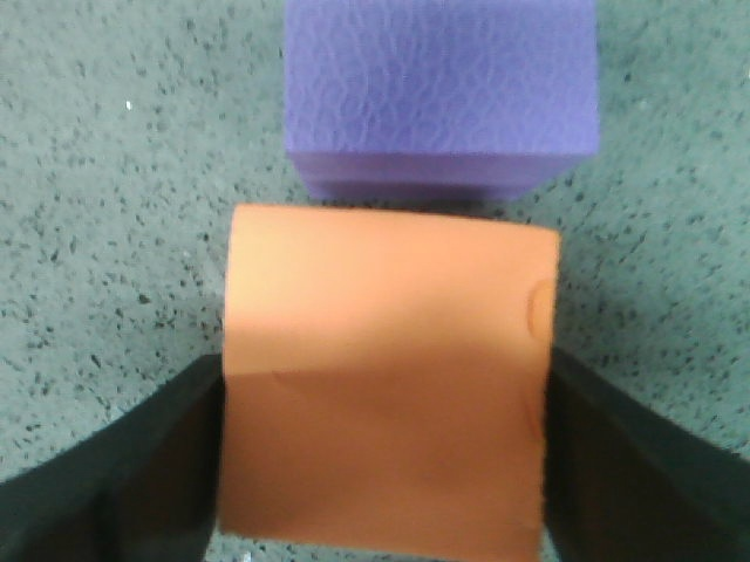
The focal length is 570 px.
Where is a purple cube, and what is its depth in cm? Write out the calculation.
Location: (420, 98)
Endpoints: (286, 99), (597, 99)
Span in the image = 597 - 286 = 311 px
Physical span: about 5.9 cm
Distance from the camera = focal length * physical span / span in the image = 570 * 5.9 / 311 = 10.8 cm
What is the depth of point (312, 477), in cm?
10.1
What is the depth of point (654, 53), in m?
0.171
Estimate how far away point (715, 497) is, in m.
0.065
